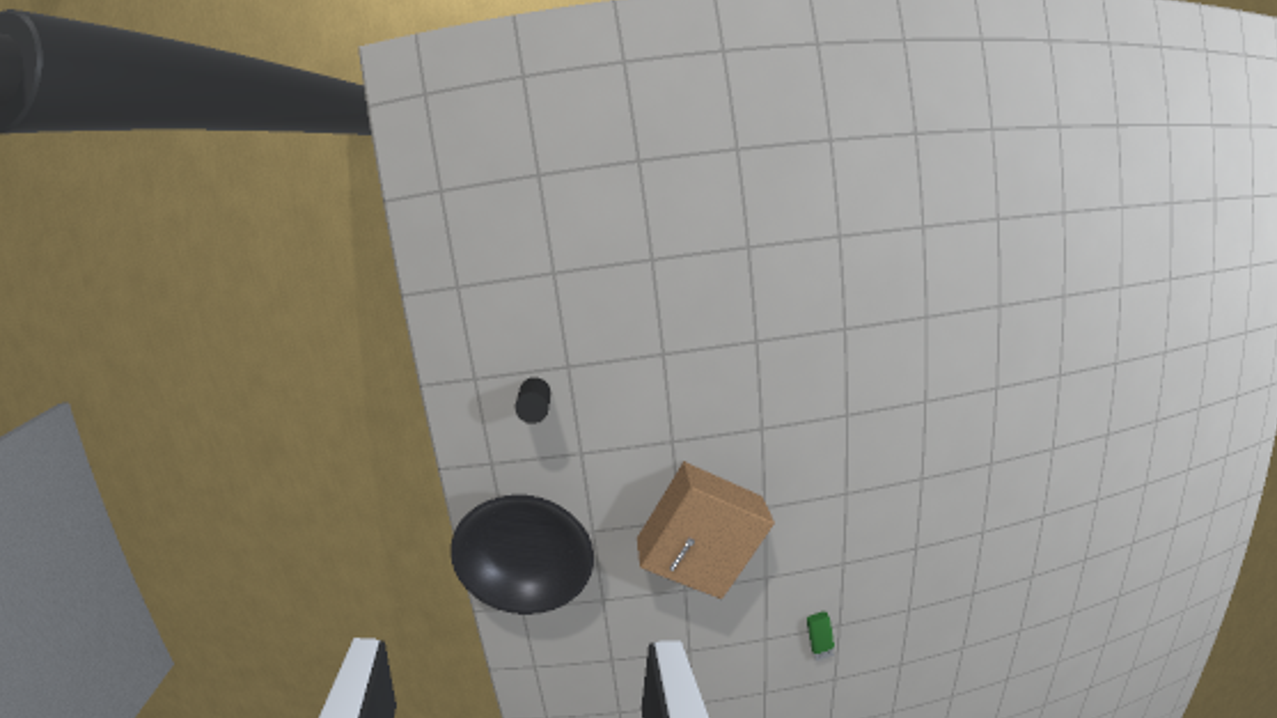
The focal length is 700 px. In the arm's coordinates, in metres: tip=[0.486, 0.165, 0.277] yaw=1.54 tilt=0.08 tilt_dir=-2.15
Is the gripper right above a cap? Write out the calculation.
Cap: at (533, 400)
Spot straight below the gripper: (563, 336)
Error right in the image: about -0.016 m
Error up in the image: about -0.031 m
Image right, in the arm's axes = (cos(yaw), sin(yaw)) = (cos(1.54), sin(1.54)) = (0.031, 1.000)
Image up, in the arm's axes = (-sin(yaw), cos(yaw)) = (-1.000, 0.031)
Move = error right * image right + error up * image up = -0.016 * (0.031, 1.000) + (-0.031) * (-1.000, 0.031) = (0.031, -0.017) m
New position = tip + move = (0.486, 0.165) + (0.031, -0.017) = (0.517, 0.148) m
Distance to move = sqrt(0.031^2 + (-0.017)^2) = 0.035 m
Lined up (within 0.02 m)? 0.035 >= 0.02, so no
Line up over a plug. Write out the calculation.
Plug: at (821, 634)
Spot straight below the gripper: (563, 336)
Error right in the image: about 0.188 m
Error up in the image: about -0.214 m
Image right, in the arm's axes = (cos(yaw), sin(yaw)) = (cos(1.54), sin(1.54)) = (0.031, 1.000)
Image up, in the arm's axes = (-sin(yaw), cos(yaw)) = (-1.000, 0.031)
Move = error right * image right + error up * image up = 0.188 * (0.031, 1.000) + (-0.214) * (-1.000, 0.031) = (0.220, 0.181) m
New position = tip + move = (0.486, 0.165) + (0.220, 0.181) = (0.706, 0.346) m
Distance to move = sqrt(0.220^2 + 0.181^2) = 0.285 m
Already lined up (within 0.02 m)? 0.285 >= 0.02, so no
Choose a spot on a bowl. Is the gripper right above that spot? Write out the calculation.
Bowl: at (521, 553)
Spot straight below the gripper: (563, 336)
Error right in the image: about -0.025 m
Error up in the image: about -0.147 m
Image right, in the arm's axes = (cos(yaw), sin(yaw)) = (cos(1.54), sin(1.54)) = (0.031, 1.000)
Image up, in the arm's axes = (-sin(yaw), cos(yaw)) = (-1.000, 0.031)
Move = error right * image right + error up * image up = -0.025 * (0.031, 1.000) + (-0.147) * (-1.000, 0.031) = (0.146, -0.030) m
New position = tip + move = (0.486, 0.165) + (0.146, -0.030) = (0.632, 0.135) m
Distance to move = sqrt(0.146^2 + (-0.030)^2) = 0.149 m
Lined up (within 0.02 m)? 0.149 >= 0.02, so no
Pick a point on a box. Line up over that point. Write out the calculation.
Box: at (711, 526)
Spot straight below the gripper: (563, 336)
Error right in the image: about 0.089 m
Error up in the image: about -0.104 m
Image right, in the arm's axes = (cos(yaw), sin(yaw)) = (cos(1.54), sin(1.54)) = (0.031, 1.000)
Image up, in the arm's axes = (-sin(yaw), cos(yaw)) = (-1.000, 0.031)
Move = error right * image right + error up * image up = 0.089 * (0.031, 1.000) + (-0.104) * (-1.000, 0.031) = (0.107, 0.086) m
New position = tip + move = (0.486, 0.165) + (0.107, 0.086) = (0.593, 0.251) m
Distance to move = sqrt(0.107^2 + 0.086^2) = 0.137 m
Already lined up (within 0.02 m)? 0.137 >= 0.02, so no
